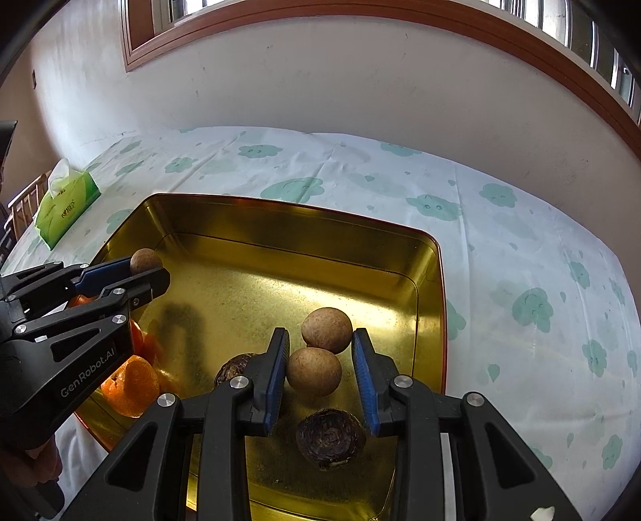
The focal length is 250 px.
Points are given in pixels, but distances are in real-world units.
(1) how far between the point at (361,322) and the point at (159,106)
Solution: 84 centimeters.
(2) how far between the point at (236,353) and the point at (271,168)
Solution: 23 centimeters.
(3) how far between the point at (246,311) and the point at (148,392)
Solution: 9 centimeters.
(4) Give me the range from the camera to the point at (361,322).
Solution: 16 centimeters.
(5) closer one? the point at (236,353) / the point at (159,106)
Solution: The point at (236,353).
